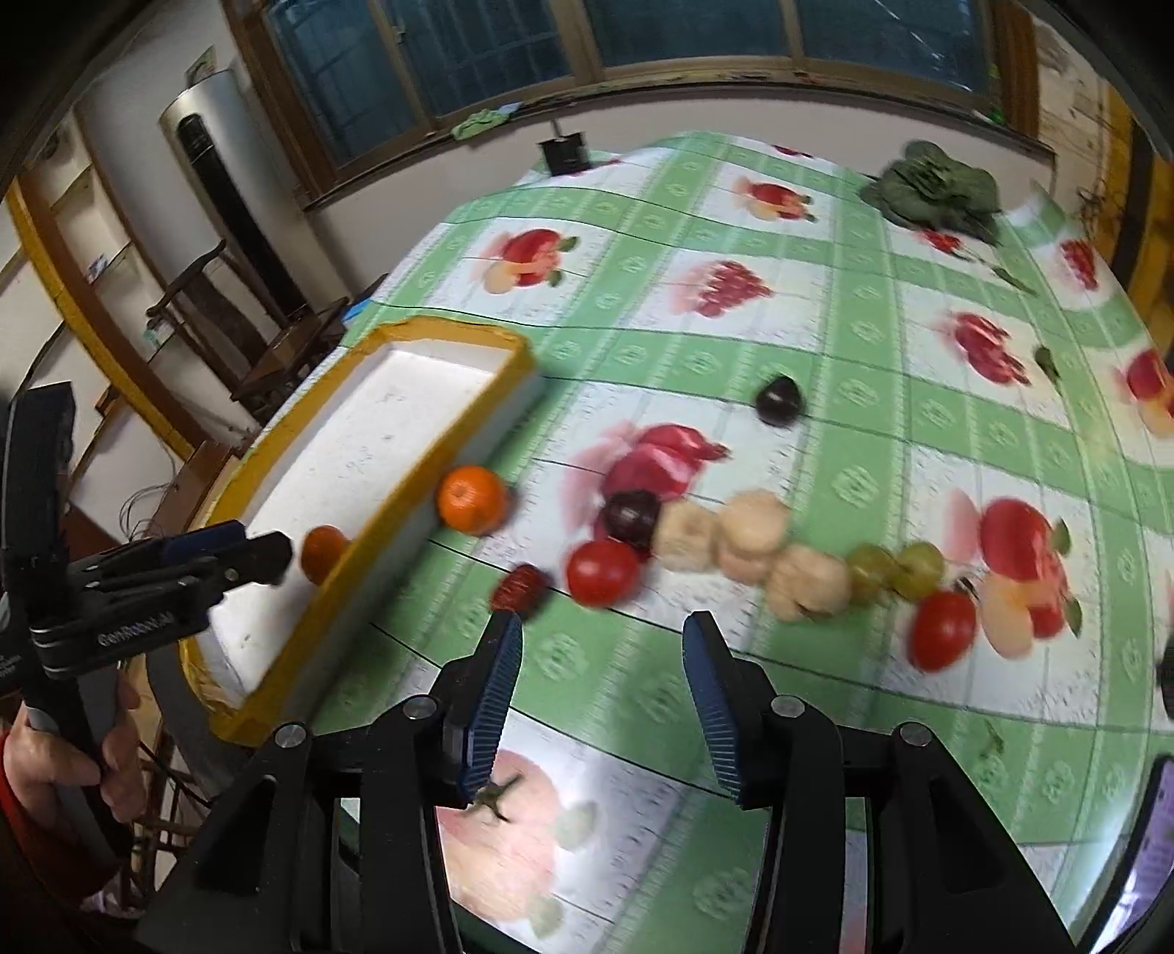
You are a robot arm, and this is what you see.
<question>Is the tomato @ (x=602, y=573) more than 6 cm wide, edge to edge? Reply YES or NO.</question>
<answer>NO</answer>
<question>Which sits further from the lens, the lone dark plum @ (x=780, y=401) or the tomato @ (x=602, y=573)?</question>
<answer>lone dark plum</answer>
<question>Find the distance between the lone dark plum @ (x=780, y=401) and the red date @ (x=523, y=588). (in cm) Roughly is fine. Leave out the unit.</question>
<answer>16</answer>
